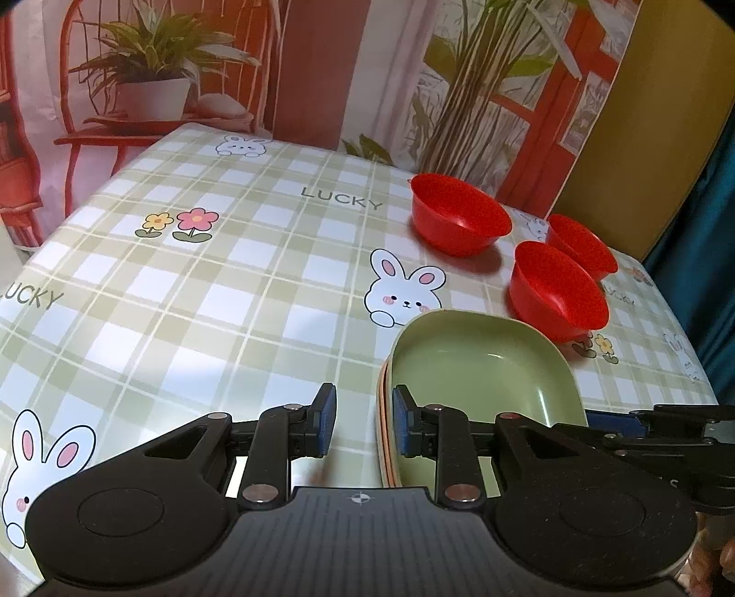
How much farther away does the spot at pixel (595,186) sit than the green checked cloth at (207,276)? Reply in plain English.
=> by 24.8 cm
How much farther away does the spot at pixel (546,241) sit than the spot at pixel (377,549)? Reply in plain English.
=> by 34.2 cm
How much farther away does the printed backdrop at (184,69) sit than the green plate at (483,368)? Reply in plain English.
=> by 15.9 cm
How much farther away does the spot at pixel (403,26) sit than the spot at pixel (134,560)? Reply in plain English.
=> by 31.5 cm
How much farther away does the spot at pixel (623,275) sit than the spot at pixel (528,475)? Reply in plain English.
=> by 40.4 cm
